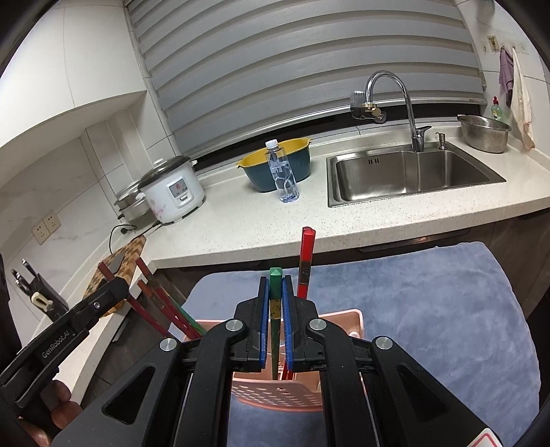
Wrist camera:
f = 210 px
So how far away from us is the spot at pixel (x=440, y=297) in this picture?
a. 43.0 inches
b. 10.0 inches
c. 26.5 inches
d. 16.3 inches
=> b.
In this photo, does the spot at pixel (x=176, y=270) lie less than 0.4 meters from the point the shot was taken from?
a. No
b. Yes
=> a.
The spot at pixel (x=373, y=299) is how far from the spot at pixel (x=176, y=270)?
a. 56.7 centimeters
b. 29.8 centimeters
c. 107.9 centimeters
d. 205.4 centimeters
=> a.
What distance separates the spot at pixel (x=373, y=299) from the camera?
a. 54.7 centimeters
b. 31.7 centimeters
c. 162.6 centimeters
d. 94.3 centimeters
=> b.
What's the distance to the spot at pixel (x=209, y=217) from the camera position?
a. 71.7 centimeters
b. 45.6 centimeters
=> a.
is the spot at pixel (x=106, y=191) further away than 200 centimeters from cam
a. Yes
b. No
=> b.
